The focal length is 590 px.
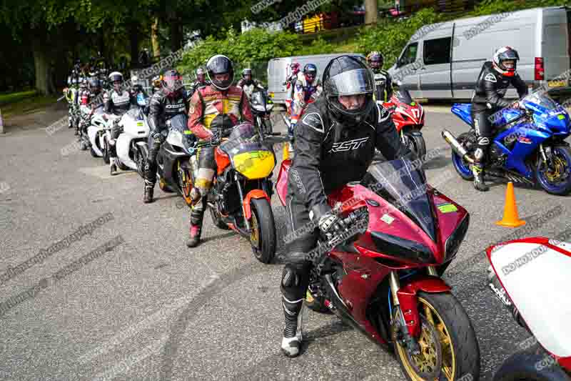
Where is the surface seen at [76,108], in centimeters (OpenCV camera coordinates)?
(-698, -274, 1964)

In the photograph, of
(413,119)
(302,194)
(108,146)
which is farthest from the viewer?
(108,146)

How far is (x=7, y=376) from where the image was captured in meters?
4.07

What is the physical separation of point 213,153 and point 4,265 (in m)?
2.66

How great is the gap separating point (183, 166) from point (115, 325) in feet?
11.5

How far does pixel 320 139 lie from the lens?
361cm

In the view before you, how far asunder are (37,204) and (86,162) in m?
4.67

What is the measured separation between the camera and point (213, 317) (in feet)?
15.8

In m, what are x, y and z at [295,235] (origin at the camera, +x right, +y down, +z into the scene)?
(0.06, 0.29, 3.77)

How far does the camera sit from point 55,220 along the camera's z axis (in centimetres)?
859

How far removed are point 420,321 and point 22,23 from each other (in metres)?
36.3

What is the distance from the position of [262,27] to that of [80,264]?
90.3ft

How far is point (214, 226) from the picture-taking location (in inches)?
297

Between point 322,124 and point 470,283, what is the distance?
2201mm

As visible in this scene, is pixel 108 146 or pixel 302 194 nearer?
pixel 302 194

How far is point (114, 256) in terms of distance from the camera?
6.70 m

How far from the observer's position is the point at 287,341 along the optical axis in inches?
157

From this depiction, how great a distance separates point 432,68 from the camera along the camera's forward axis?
1811 centimetres

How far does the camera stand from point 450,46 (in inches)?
696

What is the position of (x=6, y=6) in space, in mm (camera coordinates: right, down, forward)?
(-14764, -9692, 31141)

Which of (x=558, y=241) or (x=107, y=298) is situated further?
(x=107, y=298)

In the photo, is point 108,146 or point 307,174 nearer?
point 307,174

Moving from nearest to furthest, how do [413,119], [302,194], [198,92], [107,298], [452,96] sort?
[302,194], [107,298], [198,92], [413,119], [452,96]
